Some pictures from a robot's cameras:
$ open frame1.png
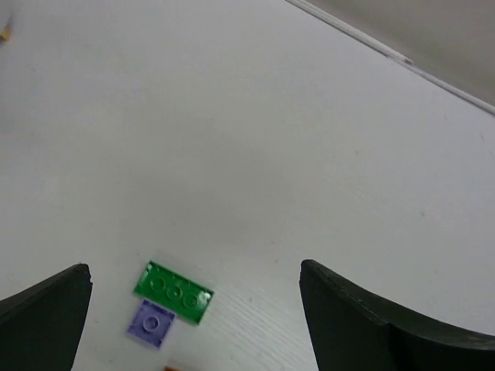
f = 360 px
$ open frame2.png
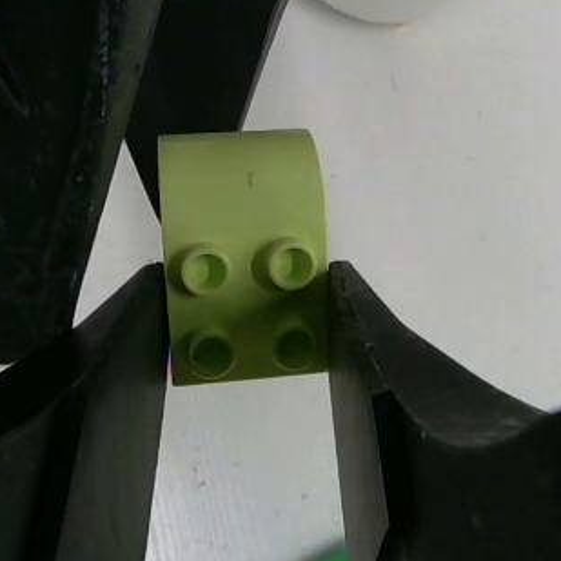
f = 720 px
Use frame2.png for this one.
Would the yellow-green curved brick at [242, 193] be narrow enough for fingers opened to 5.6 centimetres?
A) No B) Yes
B)
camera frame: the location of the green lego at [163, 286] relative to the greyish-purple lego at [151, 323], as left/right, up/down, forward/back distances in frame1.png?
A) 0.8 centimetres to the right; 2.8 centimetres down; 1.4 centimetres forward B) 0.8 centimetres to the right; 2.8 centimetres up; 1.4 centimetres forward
B)
